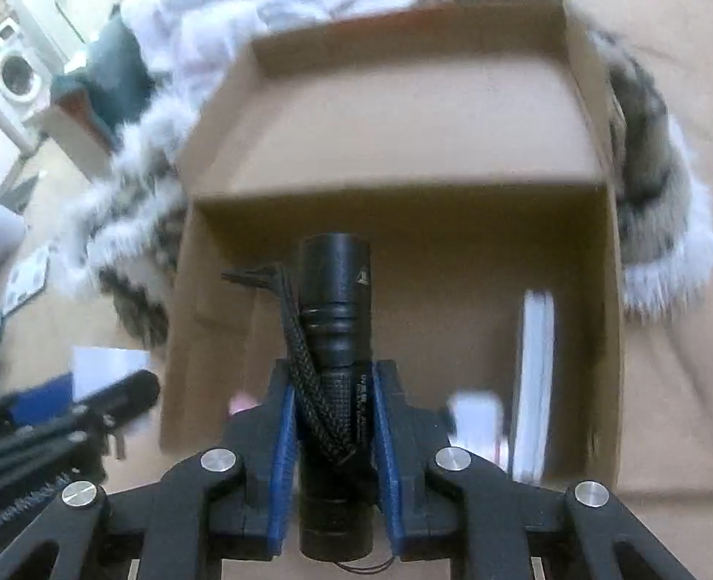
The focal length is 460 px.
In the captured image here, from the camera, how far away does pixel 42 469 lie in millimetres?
108

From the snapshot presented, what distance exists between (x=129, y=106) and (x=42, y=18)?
2.767 meters

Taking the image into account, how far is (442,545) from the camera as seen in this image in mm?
68

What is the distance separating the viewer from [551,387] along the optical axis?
11.92 inches

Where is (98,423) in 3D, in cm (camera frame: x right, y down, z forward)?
(-9.6, 5.2, 14.6)

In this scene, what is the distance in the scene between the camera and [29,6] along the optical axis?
1.939 metres

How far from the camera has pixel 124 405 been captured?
0.168m

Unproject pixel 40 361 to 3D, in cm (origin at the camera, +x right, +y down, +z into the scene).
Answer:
(-97.6, 24.2, 115.6)

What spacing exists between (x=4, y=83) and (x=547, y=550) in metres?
3.124

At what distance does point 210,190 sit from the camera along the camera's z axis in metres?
0.307

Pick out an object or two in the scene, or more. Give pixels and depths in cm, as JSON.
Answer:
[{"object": "black flashlight", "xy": [336, 339], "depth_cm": 11.6}]

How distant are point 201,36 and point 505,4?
39.3 cm

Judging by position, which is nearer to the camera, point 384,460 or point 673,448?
point 384,460

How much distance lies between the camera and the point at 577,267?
1.030 feet

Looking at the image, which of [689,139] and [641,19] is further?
[641,19]

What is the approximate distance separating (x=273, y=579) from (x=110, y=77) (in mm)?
620

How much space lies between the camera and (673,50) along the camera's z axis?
48.3 centimetres

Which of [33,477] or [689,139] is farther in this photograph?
[689,139]
